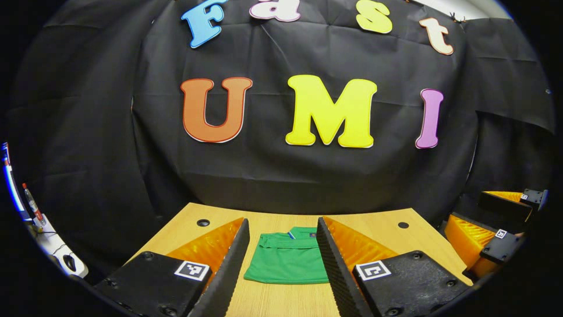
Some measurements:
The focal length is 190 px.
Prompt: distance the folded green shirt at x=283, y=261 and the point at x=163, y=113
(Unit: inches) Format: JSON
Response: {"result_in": 30.9}

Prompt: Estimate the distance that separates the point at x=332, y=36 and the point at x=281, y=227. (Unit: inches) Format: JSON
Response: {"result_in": 35.9}

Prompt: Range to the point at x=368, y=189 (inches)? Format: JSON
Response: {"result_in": 28.6}

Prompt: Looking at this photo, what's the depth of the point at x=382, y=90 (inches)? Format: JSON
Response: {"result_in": 24.5}

